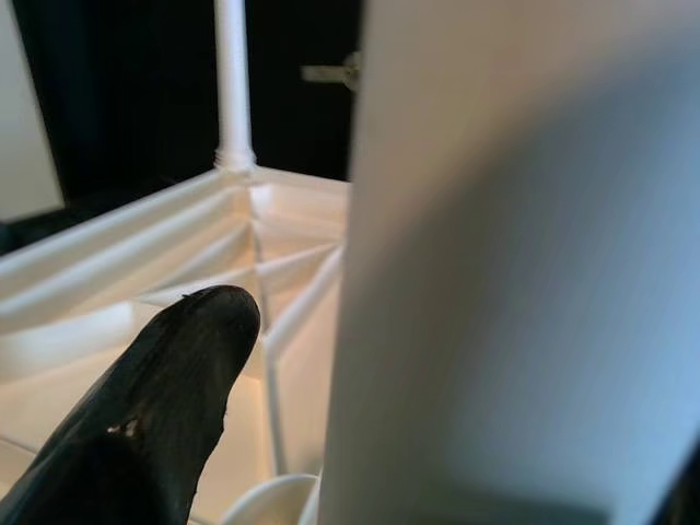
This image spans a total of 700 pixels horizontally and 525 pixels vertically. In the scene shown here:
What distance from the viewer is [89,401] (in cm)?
6.1

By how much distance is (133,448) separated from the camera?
5.7 centimetres

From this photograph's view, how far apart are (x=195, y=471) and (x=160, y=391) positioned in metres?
0.016

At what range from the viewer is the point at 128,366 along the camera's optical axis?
2.54 inches

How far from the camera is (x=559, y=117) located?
0.052m

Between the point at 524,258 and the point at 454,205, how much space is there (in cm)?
1.1

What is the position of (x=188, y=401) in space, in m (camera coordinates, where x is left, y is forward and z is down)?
(0.024, 0.067, 0.022)

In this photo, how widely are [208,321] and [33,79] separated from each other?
996mm

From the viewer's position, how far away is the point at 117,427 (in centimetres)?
5.7

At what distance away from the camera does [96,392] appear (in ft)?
0.203

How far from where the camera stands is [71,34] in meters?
0.799

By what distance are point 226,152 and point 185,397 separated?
506mm

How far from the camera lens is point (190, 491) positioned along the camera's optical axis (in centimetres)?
6.8

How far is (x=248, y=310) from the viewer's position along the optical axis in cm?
9.5

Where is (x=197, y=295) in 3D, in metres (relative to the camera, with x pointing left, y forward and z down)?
(0.030, 0.086, 0.007)

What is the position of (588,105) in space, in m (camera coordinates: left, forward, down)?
(-0.028, 0.051, -0.018)

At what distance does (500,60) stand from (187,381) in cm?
6.2

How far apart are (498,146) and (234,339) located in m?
0.059
